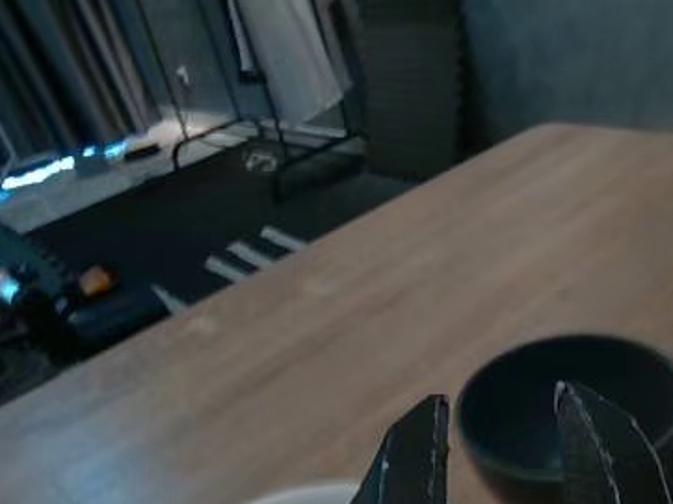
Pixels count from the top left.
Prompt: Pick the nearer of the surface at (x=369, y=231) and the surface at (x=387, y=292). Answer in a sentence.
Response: Measured from the camera, the closer of the surface at (x=369, y=231) and the surface at (x=387, y=292) is the surface at (x=387, y=292).

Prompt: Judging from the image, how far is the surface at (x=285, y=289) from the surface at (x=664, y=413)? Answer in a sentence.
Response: The direct distance between the surface at (x=285, y=289) and the surface at (x=664, y=413) works out to 38.0 cm.

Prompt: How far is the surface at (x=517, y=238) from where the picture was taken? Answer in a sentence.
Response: In this image, the depth of the surface at (x=517, y=238) is roughly 61.1 cm.

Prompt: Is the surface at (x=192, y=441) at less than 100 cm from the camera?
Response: Yes

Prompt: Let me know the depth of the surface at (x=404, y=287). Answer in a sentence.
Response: Looking through the camera, the surface at (x=404, y=287) is about 58.4 cm away.

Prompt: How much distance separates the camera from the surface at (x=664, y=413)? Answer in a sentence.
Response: The photo places the surface at (x=664, y=413) at a depth of 30.5 cm.

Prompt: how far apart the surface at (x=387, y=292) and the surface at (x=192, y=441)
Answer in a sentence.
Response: The estimated distance from the surface at (x=192, y=441) to the surface at (x=387, y=292) is 18.9 cm.

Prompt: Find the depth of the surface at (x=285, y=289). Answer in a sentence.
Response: The camera sees the surface at (x=285, y=289) at a depth of 63.8 cm.

